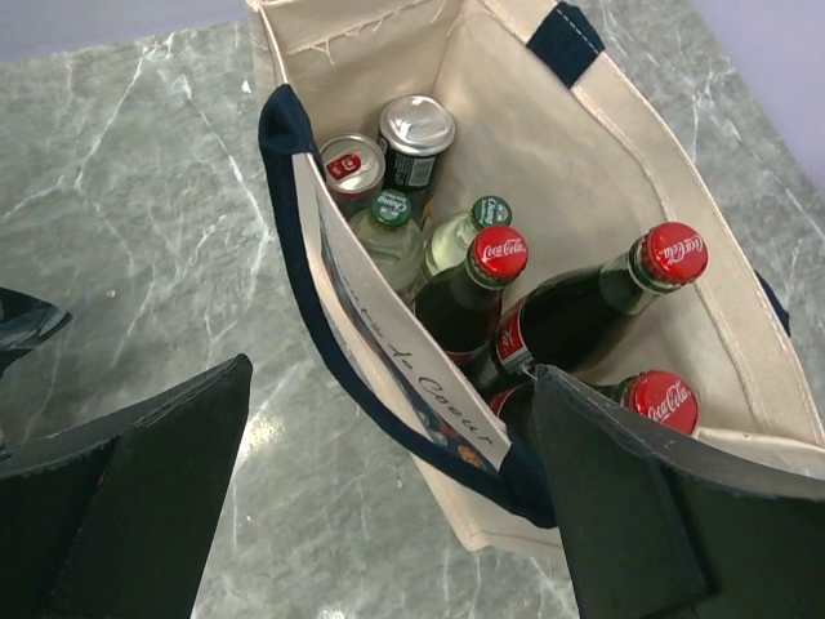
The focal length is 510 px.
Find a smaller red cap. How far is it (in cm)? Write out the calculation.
Location: (499, 248)
Edges: (472, 253), (527, 253)
Size in pixels = 527 − 472 = 55 px
Real size ≈ 2.7 cm
Distance from the camera = focal length × real size / size in pixels = 510 × 2.7 / 55 = 25.0 cm
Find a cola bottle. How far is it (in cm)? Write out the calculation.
Location: (569, 323)
Edges: (563, 274), (611, 347)
Size in pixels = √((611 − 563)² + (347 − 274)²) = 87 px
Real size ≈ 4.8 cm
Distance from the camera = focal length × real size / size in pixels = 510 × 4.8 / 87 = 28.1 cm
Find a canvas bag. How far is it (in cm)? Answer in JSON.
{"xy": [560, 136], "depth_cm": 31.8}
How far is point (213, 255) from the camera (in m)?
0.471
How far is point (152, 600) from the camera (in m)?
0.095
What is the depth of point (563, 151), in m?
0.324
